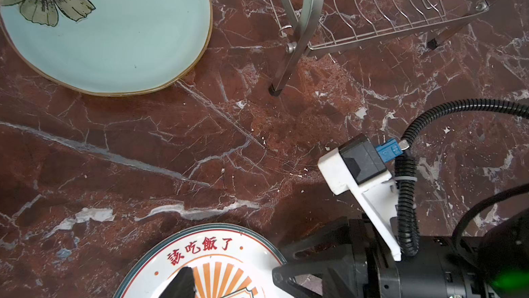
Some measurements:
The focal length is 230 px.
If a pan meant to centre the celadon plate at column 105, row 16 went the right way but far too far, which edge of the view would the celadon plate at column 105, row 16 drift toward, right or left?
right

A hand reaching in from which edge of the photo is more likely to knock the celadon plate at column 105, row 16, right or left?
left

